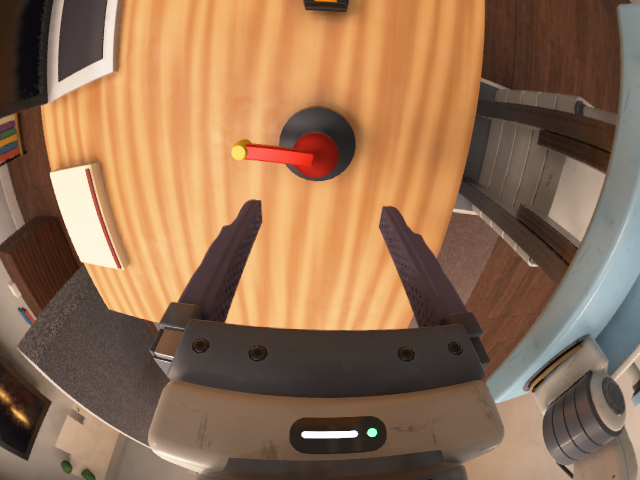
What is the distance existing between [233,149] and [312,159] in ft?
0.248

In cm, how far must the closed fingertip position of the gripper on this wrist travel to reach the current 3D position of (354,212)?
21.2

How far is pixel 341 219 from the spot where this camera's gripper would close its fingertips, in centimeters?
21.5

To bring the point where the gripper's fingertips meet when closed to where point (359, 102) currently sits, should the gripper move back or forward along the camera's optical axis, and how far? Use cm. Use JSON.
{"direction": "forward", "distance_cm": 11.9}

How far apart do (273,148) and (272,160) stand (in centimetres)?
1.2

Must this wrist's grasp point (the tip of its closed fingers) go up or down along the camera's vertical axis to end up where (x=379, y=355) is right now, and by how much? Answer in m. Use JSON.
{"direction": "down", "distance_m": 0.047}

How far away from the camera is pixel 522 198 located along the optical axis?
585 millimetres

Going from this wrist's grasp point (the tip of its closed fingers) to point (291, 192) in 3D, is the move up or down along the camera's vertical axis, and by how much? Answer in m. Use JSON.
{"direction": "up", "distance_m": 0.051}

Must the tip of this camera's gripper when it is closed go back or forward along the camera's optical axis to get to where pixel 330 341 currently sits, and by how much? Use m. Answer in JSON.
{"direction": "back", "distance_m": 0.108}

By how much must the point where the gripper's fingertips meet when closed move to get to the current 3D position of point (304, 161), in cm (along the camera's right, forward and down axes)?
(-1.6, 5.7, -5.5)

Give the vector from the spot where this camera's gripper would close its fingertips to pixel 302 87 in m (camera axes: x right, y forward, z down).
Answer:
(-0.024, 0.111, -0.178)

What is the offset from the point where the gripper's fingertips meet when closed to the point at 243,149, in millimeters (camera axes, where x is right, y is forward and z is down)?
(-73, 47, -66)

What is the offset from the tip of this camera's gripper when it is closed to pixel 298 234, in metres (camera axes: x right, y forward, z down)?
(-0.035, 0.228, 0.009)

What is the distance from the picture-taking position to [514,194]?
623 mm

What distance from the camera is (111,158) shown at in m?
0.320

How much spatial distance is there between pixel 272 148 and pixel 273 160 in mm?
12

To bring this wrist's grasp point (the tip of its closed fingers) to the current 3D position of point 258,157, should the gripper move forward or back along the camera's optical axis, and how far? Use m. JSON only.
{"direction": "forward", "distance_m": 0.055}

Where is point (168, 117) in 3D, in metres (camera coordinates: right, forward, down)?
(-0.226, 0.292, -0.183)

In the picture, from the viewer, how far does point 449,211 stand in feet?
1.196

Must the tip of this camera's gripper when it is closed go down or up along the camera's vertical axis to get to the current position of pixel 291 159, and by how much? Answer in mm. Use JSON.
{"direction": "up", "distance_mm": 57}
